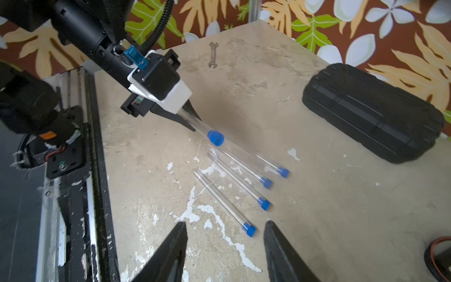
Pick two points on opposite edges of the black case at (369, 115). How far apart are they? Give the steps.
Actual span ≈ 14.2 cm
Edge pixels: (357, 140), (386, 83)
Span in pixels = √((386 - 357)² + (140 - 83)²) = 64 px
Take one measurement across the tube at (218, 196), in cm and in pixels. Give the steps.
Actual span ≈ 16.0 cm
Edge pixels: (193, 170), (253, 233)
Span in pixels = √((253 - 193)² + (233 - 170)²) = 87 px
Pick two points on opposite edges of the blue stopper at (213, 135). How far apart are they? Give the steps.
Actual span ≈ 2.4 cm
Edge pixels: (208, 131), (223, 143)
Span in pixels = √((223 - 208)² + (143 - 131)²) = 19 px
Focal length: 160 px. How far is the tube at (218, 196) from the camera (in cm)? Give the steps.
Distance from the camera = focal length × actual span / span in pixels = 160 × 16.0 / 87 = 29.4 cm
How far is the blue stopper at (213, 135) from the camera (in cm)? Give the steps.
Distance from the camera = focal length × actual span / span in pixels = 160 × 2.4 / 19 = 20.2 cm
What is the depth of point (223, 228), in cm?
28.1
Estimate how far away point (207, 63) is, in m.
0.545
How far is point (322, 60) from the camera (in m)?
0.536
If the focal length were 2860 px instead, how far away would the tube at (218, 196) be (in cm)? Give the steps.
Distance from the camera = focal length × actual span / span in pixels = 2860 × 16.0 / 87 = 526.0 cm
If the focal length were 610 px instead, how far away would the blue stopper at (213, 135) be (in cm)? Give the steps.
Distance from the camera = focal length × actual span / span in pixels = 610 × 2.4 / 19 = 77.1 cm
